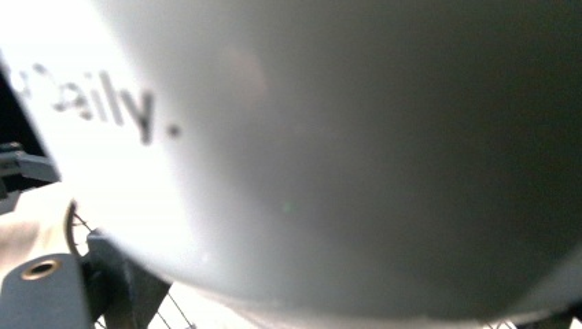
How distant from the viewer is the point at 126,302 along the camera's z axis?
7.1 cm

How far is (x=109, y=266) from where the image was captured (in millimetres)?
69

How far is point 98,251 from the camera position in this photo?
68 millimetres

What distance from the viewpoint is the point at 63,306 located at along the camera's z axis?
0.181 ft
